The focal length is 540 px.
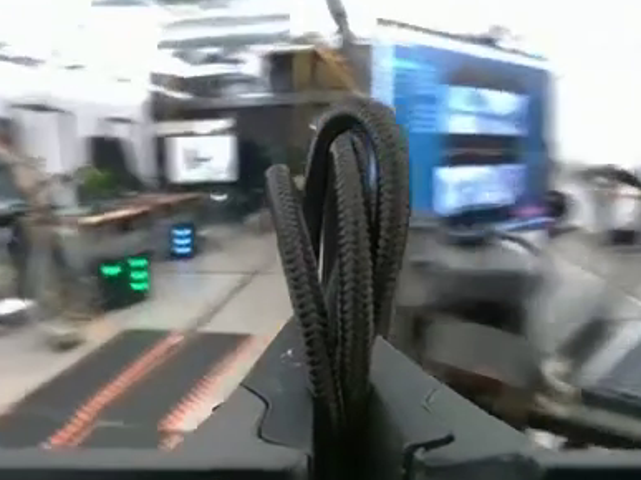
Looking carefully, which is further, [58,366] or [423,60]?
[58,366]

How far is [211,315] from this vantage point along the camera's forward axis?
14.133 feet

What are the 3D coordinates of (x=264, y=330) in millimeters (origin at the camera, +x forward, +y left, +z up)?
(3930, 424, -666)

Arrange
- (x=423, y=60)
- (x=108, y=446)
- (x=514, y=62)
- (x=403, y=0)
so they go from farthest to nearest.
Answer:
(x=403, y=0) → (x=108, y=446) → (x=514, y=62) → (x=423, y=60)

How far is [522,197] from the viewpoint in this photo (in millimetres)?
1298

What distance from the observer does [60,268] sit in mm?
4391

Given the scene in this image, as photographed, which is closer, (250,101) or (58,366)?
(58,366)

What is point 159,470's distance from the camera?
3.4cm

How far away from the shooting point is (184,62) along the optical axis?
5954 millimetres

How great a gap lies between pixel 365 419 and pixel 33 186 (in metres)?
4.701

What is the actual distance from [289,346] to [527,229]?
136.7 centimetres

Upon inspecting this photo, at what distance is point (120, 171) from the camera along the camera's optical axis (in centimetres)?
565.7

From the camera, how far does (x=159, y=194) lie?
6.082m

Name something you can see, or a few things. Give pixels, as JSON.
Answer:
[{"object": "folded strands", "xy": [338, 424]}, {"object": "black braided USB-C cable", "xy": [342, 250]}]

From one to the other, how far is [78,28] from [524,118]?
16.523ft

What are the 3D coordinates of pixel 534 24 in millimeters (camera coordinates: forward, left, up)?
(3463, -1301, 1329)

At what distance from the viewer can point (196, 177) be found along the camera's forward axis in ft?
20.186

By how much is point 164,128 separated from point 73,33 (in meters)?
1.360
